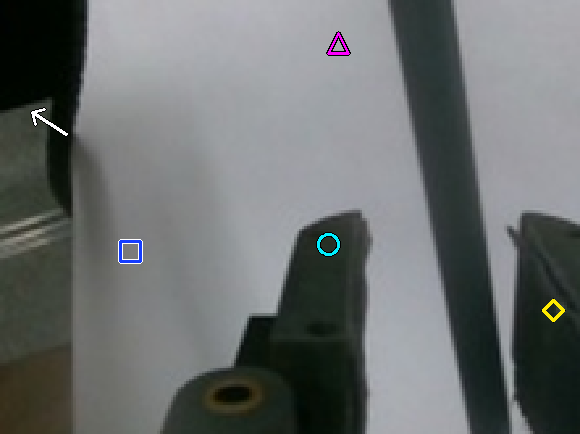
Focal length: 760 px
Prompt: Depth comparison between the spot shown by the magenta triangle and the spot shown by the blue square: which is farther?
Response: the spot shown by the magenta triangle

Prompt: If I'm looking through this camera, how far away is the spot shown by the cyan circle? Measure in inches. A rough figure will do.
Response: around 4 inches

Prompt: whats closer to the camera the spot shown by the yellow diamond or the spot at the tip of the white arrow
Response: the spot shown by the yellow diamond

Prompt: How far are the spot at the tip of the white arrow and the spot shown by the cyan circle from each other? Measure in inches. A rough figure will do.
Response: around 69 inches

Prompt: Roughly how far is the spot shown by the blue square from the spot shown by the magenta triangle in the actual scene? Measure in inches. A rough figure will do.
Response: around 6 inches

